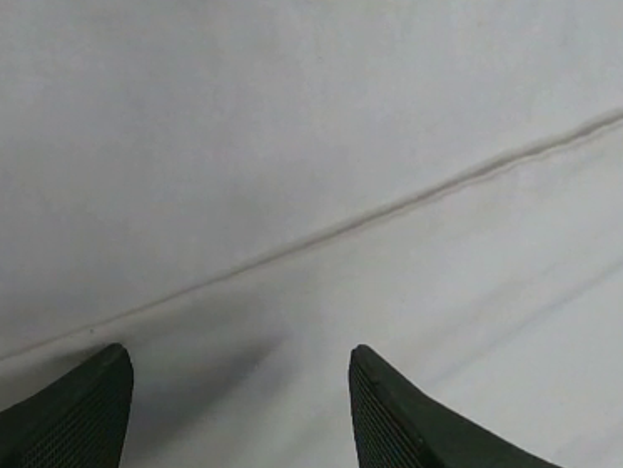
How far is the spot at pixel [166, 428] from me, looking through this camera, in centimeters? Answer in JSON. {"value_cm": 15.4}
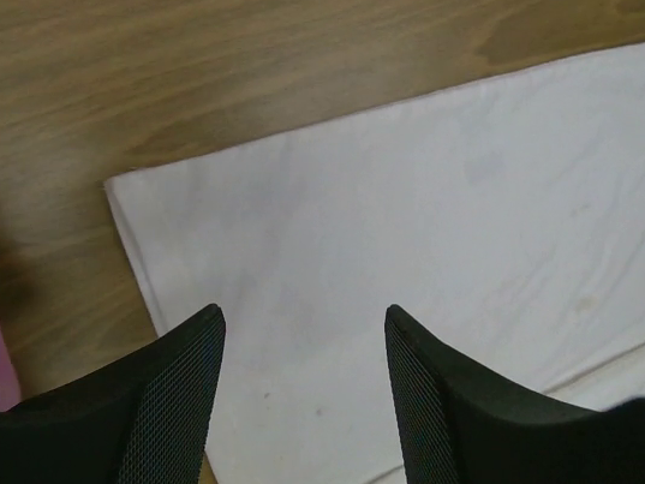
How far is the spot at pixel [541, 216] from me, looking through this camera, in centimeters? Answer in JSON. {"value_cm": 29.6}
